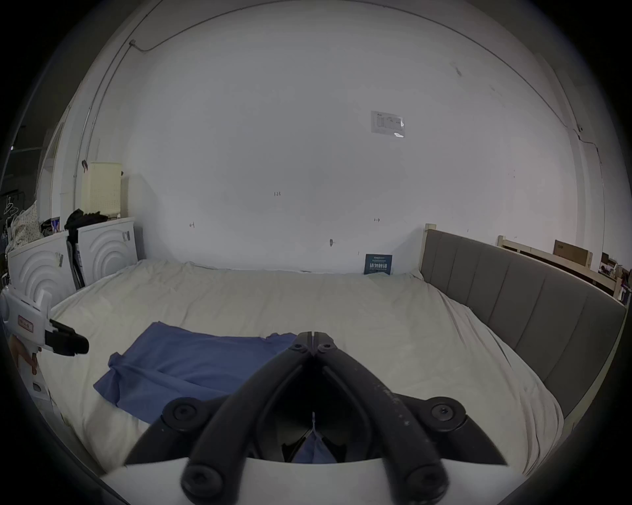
Camera distance of the spot at pixel [414, 372] (cm)? Roughly is fine. Answer in JSON.
Answer:
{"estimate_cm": 36}
I want to know how far the spot at pixel [349, 209] is from the spot at pixel [414, 372]. In cm, please. Roughly is fine. Answer in JSON.
Answer:
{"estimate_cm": 92}
So how far away from us is the spot at pixel [349, 209] in this picture (cm)? Roughly is fine. Answer in JSON.
Answer:
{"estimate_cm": 109}
